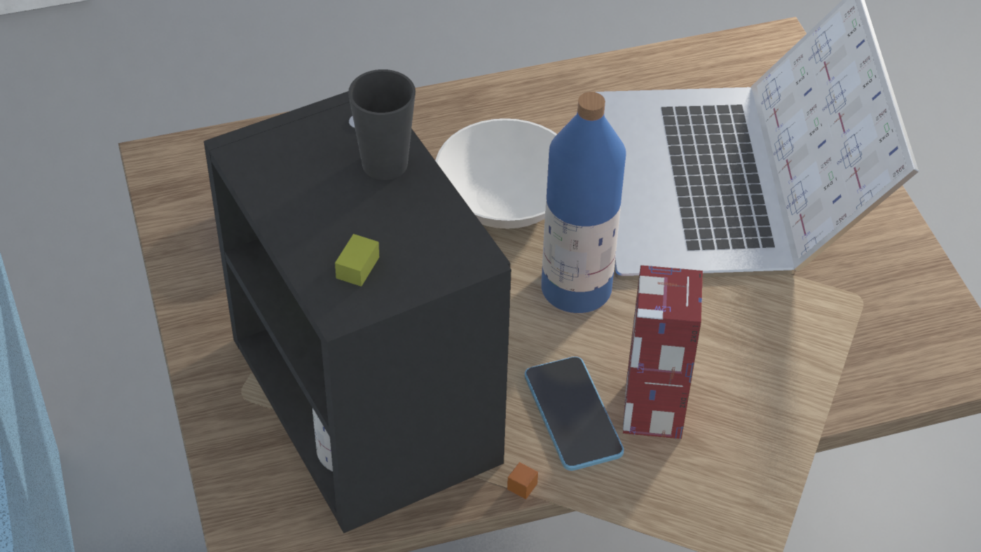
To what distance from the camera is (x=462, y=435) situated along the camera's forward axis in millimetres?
1870

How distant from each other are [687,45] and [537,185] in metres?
0.360

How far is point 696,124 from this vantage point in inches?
91.05

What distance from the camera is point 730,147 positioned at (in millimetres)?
2283

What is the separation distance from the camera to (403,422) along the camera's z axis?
1.796 metres

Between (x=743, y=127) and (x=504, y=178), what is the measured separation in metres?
0.334

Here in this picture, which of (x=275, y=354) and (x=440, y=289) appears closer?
(x=440, y=289)

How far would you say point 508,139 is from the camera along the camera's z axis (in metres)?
2.257

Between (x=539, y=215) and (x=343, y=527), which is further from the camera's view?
(x=539, y=215)

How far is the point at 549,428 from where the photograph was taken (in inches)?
77.89

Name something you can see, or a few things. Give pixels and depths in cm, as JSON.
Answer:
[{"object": "block", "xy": [357, 260], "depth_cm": 168.1}, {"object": "box", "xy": [662, 351], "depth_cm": 186.6}]

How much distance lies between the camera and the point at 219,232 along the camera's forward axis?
1913 mm

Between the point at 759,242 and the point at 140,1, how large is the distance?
1.754 metres

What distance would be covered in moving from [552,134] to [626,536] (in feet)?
2.406

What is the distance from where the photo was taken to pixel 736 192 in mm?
2227

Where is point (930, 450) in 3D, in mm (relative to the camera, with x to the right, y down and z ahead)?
(708, 280, 2772)

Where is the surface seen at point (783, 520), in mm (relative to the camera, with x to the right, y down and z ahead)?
(325, 271, 1909)

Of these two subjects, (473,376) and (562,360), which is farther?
(562,360)
